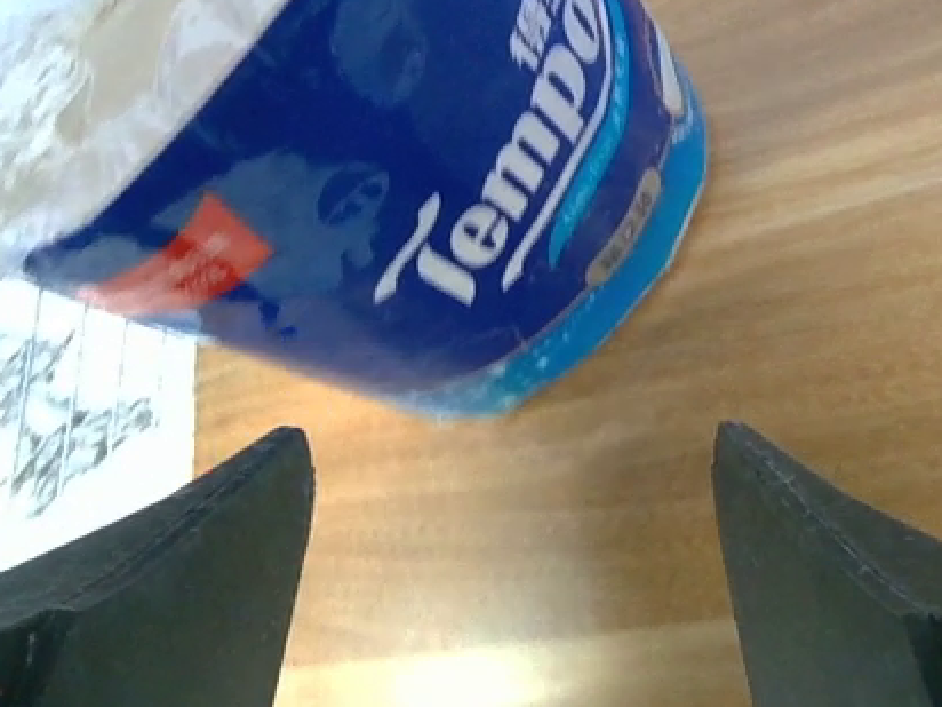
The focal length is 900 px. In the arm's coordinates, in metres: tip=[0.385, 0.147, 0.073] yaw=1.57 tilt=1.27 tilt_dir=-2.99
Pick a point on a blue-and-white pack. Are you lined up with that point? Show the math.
Blue-and-white pack: at (337, 122)
Going straight down, the gripper lands at: (610, 493)
Gap right in the picture: about 0.007 m (as if seen from straight overhead; perspective puts the point's pixel left of the landing spot)
Gap up in the picture: about 0.028 m
Picture right, in the arm's axes = (cos(yaw), sin(yaw)) = (cos(1.57), sin(1.57)) = (0.001, 1.000)
Picture up, in the arm's axes = (-sin(yaw), cos(yaw)) = (-1.000, 0.001)
Move = gap right * picture right + gap up * picture up = 0.007 * (0.001, 1.000) + 0.028 * (-1.000, 0.001) = (-0.028, 0.007) m
Goal = tip + move = (0.385, 0.147) + (-0.028, 0.007) = (0.357, 0.154) m
Distance to move = sqrt((-0.028)^2 + 0.007^2) = 0.029 m
Lined up (within 0.02 m)? 0.029 >= 0.02, so no
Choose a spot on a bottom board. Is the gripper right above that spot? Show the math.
Bottom board: at (908, 234)
Going straight down, the gripper lands at: (610, 493)
Gap right in the picture: about 0.065 m
Gap up in the picture: about 0.044 m
Picture right, in the arm's axes = (cos(yaw), sin(yaw)) = (cos(1.57), sin(1.57)) = (0.001, 1.000)
Picture up, in the arm's axes = (-sin(yaw), cos(yaw)) = (-1.000, 0.001)
Move = gap right * picture right + gap up * picture up = 0.065 * (0.001, 1.000) + 0.044 * (-1.000, 0.001) = (-0.044, 0.065) m
Goal = tip + move = (0.385, 0.147) + (-0.044, 0.065) = (0.341, 0.212) m
Distance to move = sqrt((-0.044)^2 + 0.065^2) = 0.078 m
Lined up (within 0.02 m)? 0.078 >= 0.02, so no
